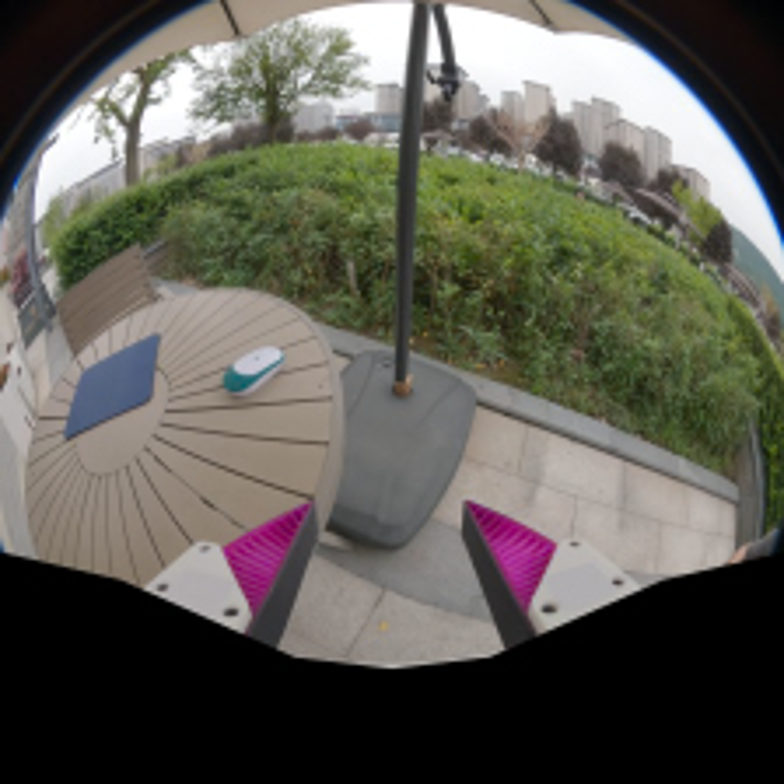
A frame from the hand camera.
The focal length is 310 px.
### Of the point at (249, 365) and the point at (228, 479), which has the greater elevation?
point at (249, 365)

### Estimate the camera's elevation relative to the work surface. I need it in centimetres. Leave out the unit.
30.0

